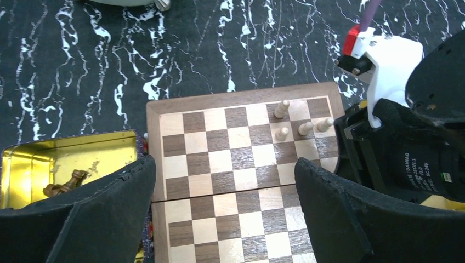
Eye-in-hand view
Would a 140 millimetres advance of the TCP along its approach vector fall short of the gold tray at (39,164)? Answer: no
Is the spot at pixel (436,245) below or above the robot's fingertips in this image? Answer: The spot at pixel (436,245) appears below the robot's fingertips in the image.
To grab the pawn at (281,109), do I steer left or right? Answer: Going by the photo, right.
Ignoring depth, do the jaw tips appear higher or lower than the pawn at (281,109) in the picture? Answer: In the picture, the jaw tips appear lower than the pawn at (281,109).
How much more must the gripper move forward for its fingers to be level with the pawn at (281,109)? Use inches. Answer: Roughly 6.0 inches ahead of the tips.
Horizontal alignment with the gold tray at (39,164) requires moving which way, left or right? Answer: Confirmed: left.
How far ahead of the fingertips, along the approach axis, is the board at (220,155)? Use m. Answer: Approx. 0.105 metres.
